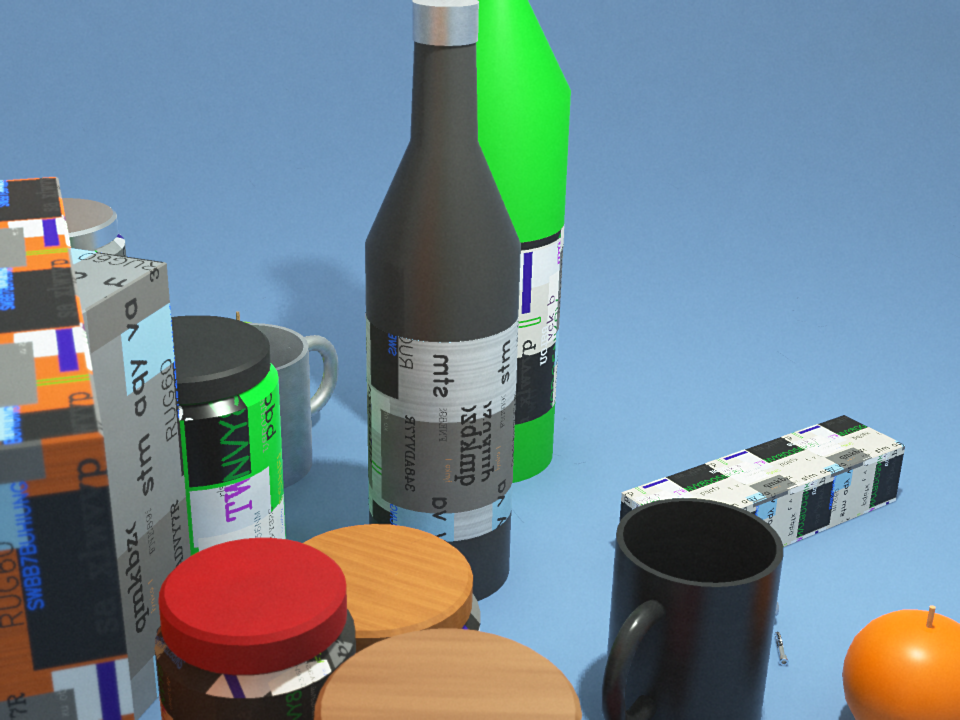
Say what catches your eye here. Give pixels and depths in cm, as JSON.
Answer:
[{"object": "jar", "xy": [251, 631], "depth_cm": 40.2}]

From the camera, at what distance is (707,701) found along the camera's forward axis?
1.853 ft

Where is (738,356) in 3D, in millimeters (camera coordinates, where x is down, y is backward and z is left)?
(-3, -978, -194)

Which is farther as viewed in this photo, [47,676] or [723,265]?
[723,265]

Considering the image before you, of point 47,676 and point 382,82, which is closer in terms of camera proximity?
point 47,676

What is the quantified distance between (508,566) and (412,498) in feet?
0.27

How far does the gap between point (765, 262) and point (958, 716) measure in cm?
66.7

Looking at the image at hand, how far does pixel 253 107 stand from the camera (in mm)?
1663

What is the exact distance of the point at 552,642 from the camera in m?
0.65

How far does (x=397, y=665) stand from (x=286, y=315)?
66.1 centimetres

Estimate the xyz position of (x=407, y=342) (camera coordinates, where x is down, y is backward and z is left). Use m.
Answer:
(-0.008, -0.618, 0.034)

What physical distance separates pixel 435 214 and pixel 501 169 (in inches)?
4.84

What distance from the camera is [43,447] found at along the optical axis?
0.838ft

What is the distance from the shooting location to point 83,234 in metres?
0.79

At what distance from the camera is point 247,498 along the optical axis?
65.5 centimetres

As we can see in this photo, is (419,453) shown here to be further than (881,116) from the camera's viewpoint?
No

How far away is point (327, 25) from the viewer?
2209mm

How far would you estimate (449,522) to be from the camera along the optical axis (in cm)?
65.5
